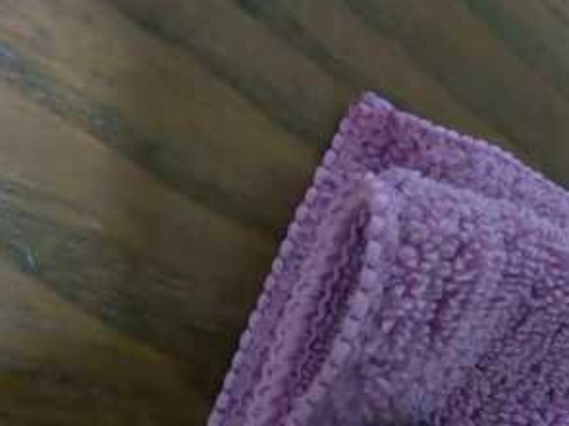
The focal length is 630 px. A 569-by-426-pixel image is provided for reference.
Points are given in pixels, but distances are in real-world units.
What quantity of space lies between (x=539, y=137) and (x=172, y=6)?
0.208 feet

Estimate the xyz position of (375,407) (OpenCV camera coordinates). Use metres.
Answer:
(0.013, 0.027, 0.084)

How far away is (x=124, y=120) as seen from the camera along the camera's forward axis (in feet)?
0.267

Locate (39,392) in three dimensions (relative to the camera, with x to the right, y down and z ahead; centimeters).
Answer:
(-2.9, 2.2, 8.0)

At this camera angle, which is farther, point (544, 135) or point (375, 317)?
point (544, 135)

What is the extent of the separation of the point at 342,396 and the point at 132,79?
4.8cm

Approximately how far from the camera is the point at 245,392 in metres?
0.084

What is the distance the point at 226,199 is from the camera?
0.284 ft

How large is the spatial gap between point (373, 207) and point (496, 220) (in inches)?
0.82

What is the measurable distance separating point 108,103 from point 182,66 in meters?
0.010

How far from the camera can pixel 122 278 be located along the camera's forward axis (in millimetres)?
83

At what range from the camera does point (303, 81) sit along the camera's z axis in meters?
0.089

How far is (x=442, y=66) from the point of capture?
0.097 m

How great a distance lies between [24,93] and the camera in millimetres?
78

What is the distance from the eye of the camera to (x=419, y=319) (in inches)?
3.33

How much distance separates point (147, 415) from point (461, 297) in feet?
0.148

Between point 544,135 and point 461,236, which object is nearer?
point 461,236

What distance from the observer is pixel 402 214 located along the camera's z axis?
83 millimetres

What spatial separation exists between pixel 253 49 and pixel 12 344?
47 mm

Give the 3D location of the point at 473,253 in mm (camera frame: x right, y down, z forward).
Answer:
(27, 6, 85)
